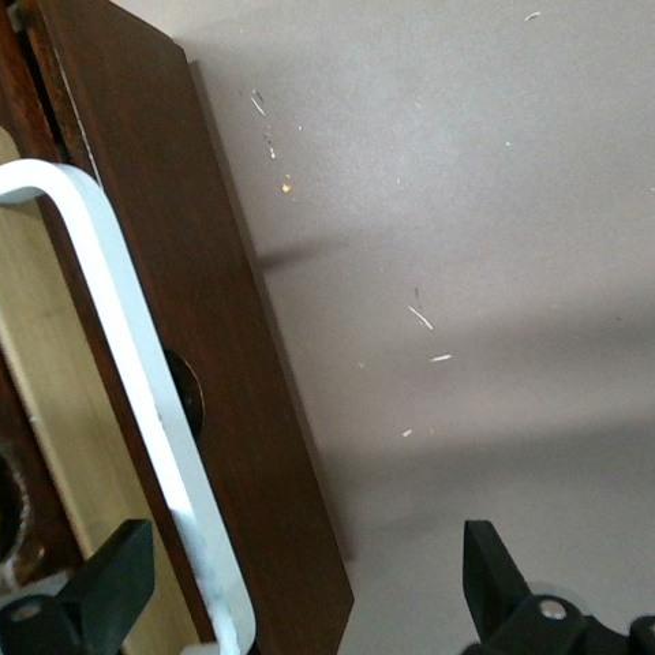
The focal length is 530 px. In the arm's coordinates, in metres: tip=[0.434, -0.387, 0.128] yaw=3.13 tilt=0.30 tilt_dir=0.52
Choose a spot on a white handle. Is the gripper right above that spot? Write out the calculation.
White handle: at (21, 180)
Where the gripper would land: (386, 389)
Offset right in the image ≈ -0.069 m
Offset up in the image ≈ 0.108 m
Image right, in the arm's axes = (cos(yaw), sin(yaw)) = (cos(3.13), sin(3.13)) = (-1.000, 0.012)
Image up, in the arm's axes = (-sin(yaw), cos(yaw)) = (-0.012, -1.000)
Move = offset right × image right + offset up × image up = -0.069 × (-1.000, 0.012) + 0.108 × (-0.012, -1.000) = (0.068, -0.109) m
Target = tip + move = (0.434, -0.387) + (0.068, -0.109) = (0.502, -0.496) m
Distance to move = √(0.068² + (-0.109)²) = 0.128 m
Lined up (within 0.02 m)? 0.128 ≥ 0.02, so no
